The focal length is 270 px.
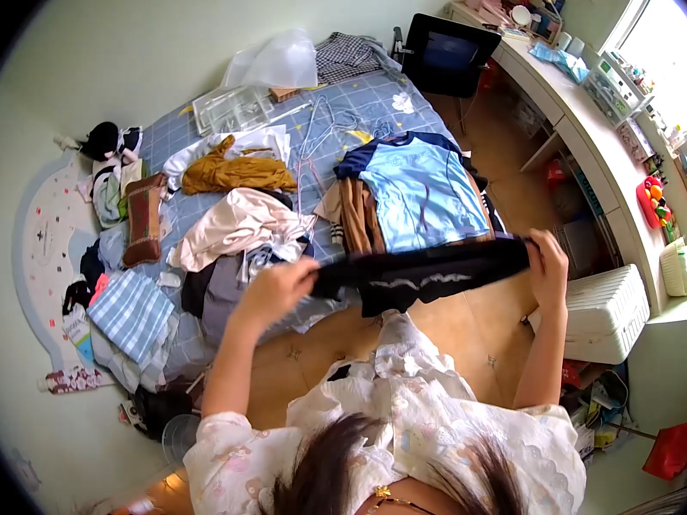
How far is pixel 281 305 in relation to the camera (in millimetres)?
347

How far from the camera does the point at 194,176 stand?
1.106m

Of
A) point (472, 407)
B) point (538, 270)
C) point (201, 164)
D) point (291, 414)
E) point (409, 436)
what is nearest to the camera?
point (409, 436)

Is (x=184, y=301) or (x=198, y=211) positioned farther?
(x=198, y=211)

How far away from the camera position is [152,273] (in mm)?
1086

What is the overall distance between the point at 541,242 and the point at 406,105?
111.8 centimetres

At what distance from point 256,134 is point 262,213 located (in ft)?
1.424

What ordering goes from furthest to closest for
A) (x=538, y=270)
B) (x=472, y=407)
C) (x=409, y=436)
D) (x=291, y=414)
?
(x=291, y=414), (x=538, y=270), (x=472, y=407), (x=409, y=436)

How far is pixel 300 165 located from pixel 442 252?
3.017 ft

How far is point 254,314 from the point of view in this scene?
13.40 inches

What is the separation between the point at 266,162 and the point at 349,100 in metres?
0.528

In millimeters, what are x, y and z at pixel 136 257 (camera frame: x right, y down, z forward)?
(-1037, -1, 1021)

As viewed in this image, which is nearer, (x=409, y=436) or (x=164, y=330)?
(x=409, y=436)

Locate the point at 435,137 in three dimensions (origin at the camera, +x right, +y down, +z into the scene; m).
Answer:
(0.399, -0.533, 1.032)

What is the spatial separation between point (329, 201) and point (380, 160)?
270mm

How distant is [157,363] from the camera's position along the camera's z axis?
35.95 inches

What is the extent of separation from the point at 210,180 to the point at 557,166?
217.4cm

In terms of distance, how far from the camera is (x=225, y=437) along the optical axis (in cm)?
24.4

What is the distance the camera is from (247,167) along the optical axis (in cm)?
107.9

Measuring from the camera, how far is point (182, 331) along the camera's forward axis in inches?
38.74

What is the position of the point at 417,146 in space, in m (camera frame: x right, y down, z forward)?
(0.306, -0.472, 1.018)

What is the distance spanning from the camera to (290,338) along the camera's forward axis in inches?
55.99

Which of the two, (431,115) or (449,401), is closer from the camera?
(449,401)
